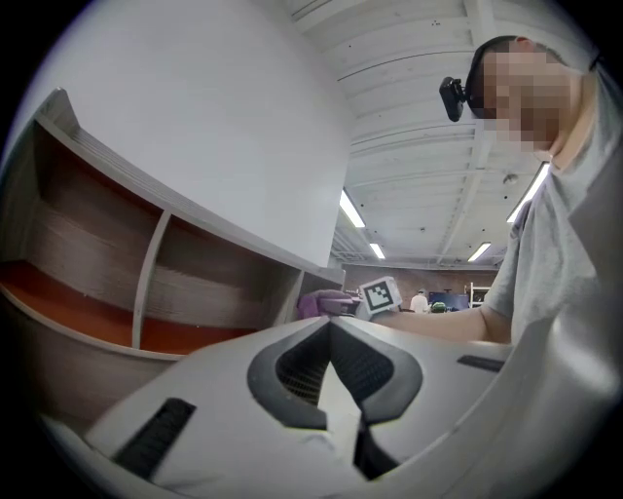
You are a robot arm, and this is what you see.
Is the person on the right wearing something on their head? Yes, a dark head-mounted device.
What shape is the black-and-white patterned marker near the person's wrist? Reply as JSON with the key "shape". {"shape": "square"}
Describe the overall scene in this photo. A fisheye view from a gripper shows its dark-edged jaws at the bottom, with a wooden shelving unit divided into compartments on the left. On the right, a person in a grey shirt with a blurred-out face wears a head-mounted device and reaches an arm forward. Behind them is a large room with a white ceiling and strip lights.
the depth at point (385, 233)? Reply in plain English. 141.8 in or so.
